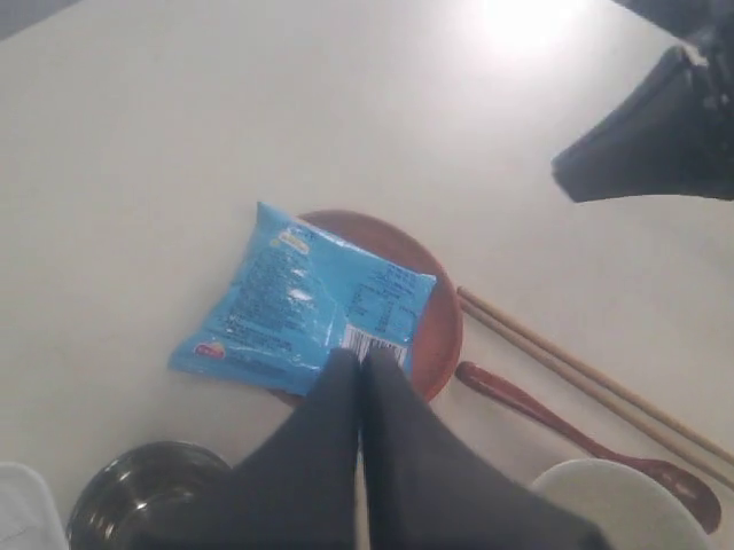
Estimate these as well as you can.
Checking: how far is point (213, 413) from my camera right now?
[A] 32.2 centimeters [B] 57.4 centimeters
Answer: A
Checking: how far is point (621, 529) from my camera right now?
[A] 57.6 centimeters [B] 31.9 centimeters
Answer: B
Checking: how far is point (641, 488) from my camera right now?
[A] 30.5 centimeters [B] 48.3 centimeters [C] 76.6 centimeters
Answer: A
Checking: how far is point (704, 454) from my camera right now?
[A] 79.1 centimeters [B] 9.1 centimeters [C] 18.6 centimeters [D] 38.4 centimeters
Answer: D
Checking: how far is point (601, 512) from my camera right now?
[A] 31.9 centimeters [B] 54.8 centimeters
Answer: A
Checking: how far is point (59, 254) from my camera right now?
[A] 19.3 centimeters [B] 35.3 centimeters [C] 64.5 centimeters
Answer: B
